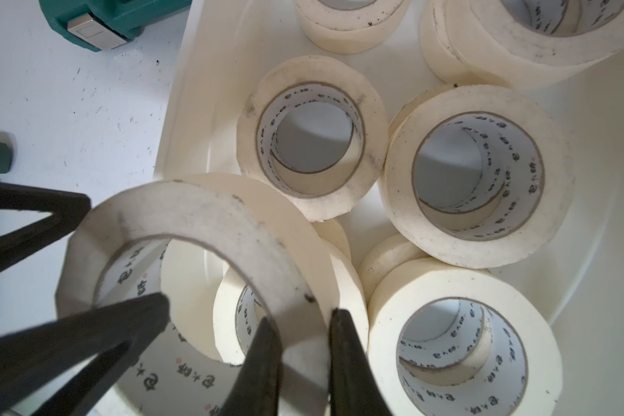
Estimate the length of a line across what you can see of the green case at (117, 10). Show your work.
Physical span ≈ 13.4 cm
Opposite edges: (42, 10), (180, 10)
Span in the image = 180 − 42 = 138 px
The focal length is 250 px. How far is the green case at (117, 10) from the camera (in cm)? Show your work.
Distance from the camera = focal length × physical span ÷ span in the image = 250 × 13.4 ÷ 138 = 24.3 cm
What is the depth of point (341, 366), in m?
0.069
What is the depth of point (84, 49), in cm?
30.1
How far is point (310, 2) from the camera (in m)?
0.222
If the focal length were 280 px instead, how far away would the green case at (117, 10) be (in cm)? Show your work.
Distance from the camera = focal length × physical span ÷ span in the image = 280 × 13.4 ÷ 138 = 27.2 cm
